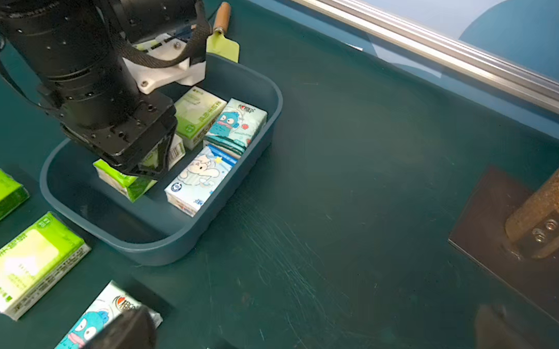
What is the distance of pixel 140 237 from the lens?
1.262ft

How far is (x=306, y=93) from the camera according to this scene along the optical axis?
0.538 metres

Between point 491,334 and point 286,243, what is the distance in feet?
1.016

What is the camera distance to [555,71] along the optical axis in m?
0.479

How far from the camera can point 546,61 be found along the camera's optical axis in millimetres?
477

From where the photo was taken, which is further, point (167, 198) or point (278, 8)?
point (278, 8)

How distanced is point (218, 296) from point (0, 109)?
373 mm

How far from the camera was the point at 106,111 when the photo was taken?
29.1cm

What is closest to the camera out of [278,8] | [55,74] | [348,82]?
[55,74]

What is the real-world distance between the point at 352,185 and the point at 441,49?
0.264 m

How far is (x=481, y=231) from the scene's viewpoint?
0.419m

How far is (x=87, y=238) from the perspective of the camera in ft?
1.266

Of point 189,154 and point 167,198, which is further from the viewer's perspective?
point 189,154

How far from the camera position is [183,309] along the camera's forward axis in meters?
0.354

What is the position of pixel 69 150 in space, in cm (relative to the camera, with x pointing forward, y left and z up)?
(37.8, 21.5, 2.5)

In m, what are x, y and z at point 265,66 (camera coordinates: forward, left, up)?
(0.565, 0.021, 0.168)

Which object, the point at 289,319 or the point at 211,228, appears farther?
the point at 211,228

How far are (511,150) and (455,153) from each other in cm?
9.5

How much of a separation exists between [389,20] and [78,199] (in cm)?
49.2

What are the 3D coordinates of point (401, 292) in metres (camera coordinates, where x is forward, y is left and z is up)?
(0.373, -0.131, -0.115)

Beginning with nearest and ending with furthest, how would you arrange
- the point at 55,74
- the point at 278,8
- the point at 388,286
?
the point at 55,74, the point at 388,286, the point at 278,8

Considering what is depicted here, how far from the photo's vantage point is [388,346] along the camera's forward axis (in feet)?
1.130

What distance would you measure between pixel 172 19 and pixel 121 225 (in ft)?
0.736
